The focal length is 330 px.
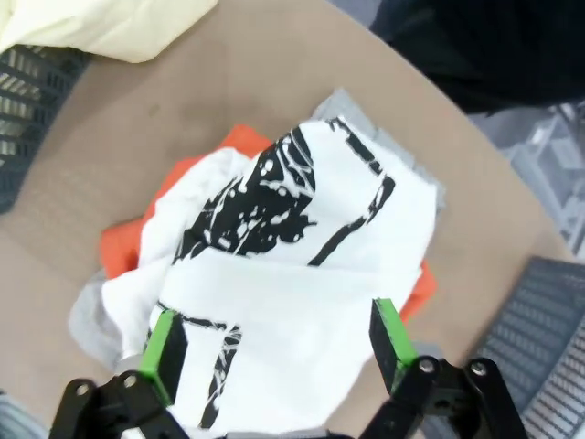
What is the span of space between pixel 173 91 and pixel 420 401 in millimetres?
292

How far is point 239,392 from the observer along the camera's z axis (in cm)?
19.7

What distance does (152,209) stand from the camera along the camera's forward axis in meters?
0.23

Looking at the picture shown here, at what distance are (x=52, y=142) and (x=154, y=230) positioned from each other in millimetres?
172

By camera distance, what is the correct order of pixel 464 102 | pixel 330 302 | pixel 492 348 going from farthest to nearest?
pixel 464 102, pixel 492 348, pixel 330 302

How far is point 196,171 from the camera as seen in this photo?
22.1 cm

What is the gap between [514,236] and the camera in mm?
341

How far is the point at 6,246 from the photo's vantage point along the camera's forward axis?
0.26 m

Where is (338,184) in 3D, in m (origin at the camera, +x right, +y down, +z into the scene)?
(0.021, -0.020, 0.153)

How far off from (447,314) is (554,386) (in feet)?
0.51

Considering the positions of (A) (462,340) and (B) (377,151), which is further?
(A) (462,340)

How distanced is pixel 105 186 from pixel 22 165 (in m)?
0.10

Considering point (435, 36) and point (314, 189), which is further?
point (435, 36)

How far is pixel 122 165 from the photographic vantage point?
269mm

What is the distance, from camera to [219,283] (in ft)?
0.54

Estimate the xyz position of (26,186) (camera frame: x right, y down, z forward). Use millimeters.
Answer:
(-266, -41, 254)

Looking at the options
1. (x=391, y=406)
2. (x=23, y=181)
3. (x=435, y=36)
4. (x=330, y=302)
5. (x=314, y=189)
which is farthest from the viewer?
(x=435, y=36)

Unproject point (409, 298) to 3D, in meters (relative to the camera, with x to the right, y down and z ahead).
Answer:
(0.086, 0.053, 0.231)

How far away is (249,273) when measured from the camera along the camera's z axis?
0.17 metres

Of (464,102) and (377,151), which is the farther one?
(464,102)

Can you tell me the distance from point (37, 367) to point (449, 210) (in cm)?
49.5

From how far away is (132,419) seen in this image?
0.253 ft

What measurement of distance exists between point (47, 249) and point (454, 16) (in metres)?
0.59
